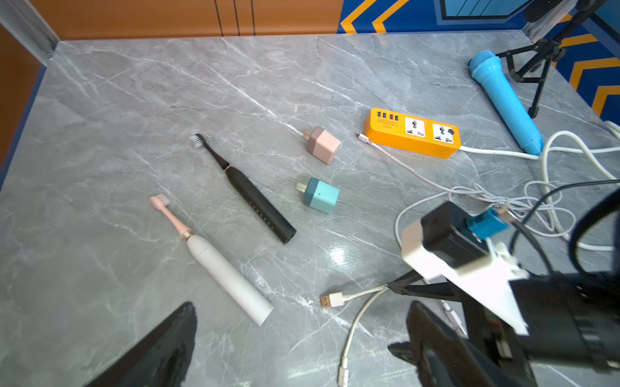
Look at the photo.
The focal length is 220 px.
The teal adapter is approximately 39 millimetres in width.
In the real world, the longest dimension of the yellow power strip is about 166 millimetres.
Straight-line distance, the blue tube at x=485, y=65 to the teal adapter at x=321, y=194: 466 millimetres.
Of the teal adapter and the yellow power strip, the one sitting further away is the yellow power strip.
